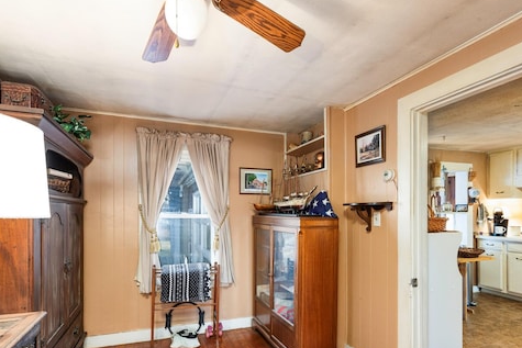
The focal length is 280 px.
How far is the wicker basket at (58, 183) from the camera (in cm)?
215.4
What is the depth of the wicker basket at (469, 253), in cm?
325.0
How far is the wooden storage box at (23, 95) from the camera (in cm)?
177.6
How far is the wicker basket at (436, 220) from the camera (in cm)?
227.0
